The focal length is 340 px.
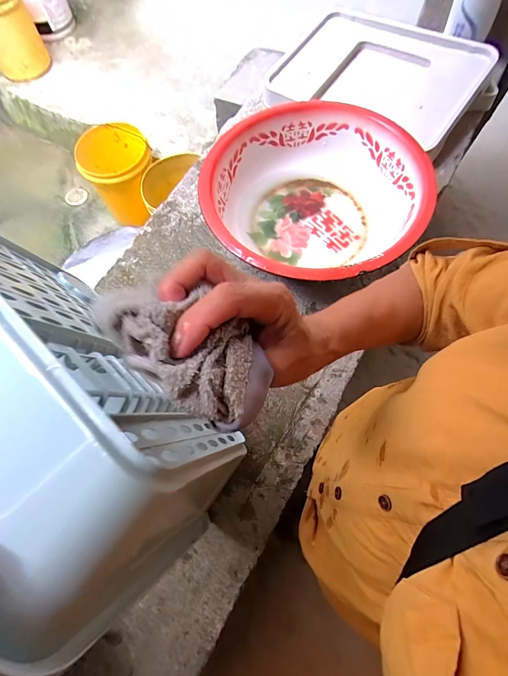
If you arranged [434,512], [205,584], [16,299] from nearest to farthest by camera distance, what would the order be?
[434,512]
[16,299]
[205,584]

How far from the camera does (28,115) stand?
6.199 feet

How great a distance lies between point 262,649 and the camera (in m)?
1.050

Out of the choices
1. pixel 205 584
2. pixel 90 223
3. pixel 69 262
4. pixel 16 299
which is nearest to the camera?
pixel 16 299

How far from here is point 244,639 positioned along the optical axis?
3.473ft

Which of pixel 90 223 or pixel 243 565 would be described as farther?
pixel 90 223

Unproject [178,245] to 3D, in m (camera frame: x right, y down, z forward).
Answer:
(-0.142, -0.175, 0.647)

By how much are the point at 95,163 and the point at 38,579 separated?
179.4cm

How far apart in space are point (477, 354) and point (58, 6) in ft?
9.266

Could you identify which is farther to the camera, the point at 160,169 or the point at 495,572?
the point at 160,169

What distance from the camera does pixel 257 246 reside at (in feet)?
2.015

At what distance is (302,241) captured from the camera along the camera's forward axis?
2.019 ft

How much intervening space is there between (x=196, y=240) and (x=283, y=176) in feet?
0.688

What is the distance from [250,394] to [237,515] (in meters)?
0.356

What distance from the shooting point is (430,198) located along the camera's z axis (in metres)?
0.495

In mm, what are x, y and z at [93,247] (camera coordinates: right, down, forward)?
(-577, -326, 1239)

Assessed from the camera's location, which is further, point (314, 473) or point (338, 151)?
point (338, 151)

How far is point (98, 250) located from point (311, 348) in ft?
3.978

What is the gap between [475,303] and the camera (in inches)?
12.22

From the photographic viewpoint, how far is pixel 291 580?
106.7 centimetres

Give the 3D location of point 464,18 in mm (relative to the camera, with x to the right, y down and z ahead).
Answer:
(428, -651, 702)

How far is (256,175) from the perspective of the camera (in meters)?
0.643

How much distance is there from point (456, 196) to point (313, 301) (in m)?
1.269
